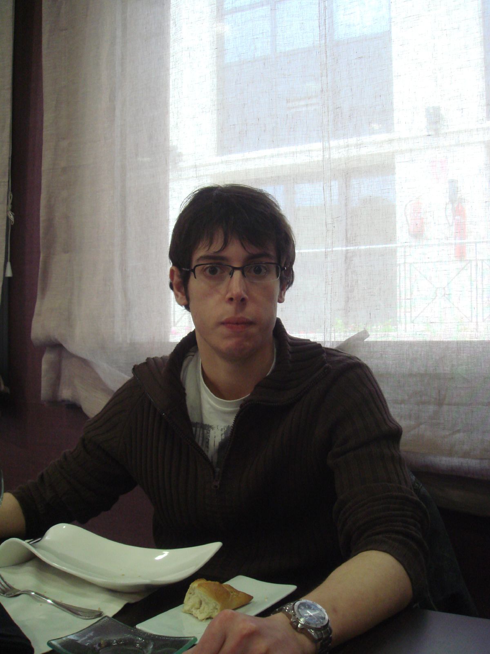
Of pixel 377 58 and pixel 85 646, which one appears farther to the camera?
pixel 377 58

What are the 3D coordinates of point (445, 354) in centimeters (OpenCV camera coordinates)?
(47, 6, 128)

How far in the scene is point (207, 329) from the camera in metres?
1.12

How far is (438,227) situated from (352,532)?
0.76 m

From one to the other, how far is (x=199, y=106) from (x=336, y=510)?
1265 mm

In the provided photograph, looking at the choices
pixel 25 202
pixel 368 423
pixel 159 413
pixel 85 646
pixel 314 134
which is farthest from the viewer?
pixel 25 202

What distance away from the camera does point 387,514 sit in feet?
2.70

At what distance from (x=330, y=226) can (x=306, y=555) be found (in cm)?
80

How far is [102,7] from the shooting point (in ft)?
6.13

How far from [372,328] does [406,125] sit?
1.63 ft

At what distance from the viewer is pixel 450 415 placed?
126 centimetres

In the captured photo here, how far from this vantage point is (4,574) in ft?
2.63

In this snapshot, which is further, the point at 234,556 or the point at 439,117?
the point at 439,117

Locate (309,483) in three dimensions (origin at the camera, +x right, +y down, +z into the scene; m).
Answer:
(0.12, 0.30, 1.05)

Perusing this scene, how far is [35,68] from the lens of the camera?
84.8 inches

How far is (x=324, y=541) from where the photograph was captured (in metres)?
1.05

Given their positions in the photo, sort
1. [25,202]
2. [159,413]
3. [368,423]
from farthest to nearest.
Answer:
1. [25,202]
2. [159,413]
3. [368,423]

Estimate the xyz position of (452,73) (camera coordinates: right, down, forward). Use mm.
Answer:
(486, -593, 1278)

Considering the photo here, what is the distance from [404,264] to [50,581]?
3.28 feet

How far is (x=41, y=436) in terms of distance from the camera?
2117 mm

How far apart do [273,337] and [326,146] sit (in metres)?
0.55

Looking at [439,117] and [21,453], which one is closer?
[439,117]

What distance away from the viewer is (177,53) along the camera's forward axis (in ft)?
5.64
